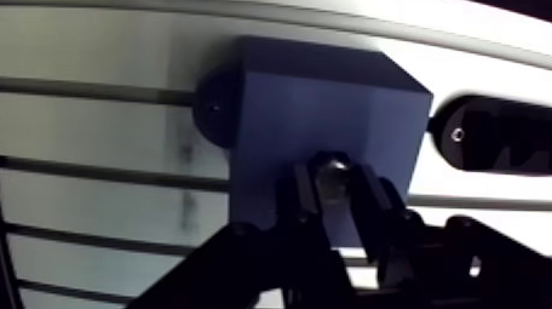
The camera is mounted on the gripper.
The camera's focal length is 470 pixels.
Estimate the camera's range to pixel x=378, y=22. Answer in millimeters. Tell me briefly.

About 235 mm from the camera.

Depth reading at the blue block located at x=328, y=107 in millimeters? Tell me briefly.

Approximately 175 mm.

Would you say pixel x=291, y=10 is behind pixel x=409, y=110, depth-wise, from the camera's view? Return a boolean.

True

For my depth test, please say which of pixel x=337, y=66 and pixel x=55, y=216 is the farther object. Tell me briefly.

Pixel x=55, y=216 sits farther back.

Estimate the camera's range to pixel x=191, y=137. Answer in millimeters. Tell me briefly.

About 251 mm.

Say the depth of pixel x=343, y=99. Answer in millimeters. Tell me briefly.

175 mm.

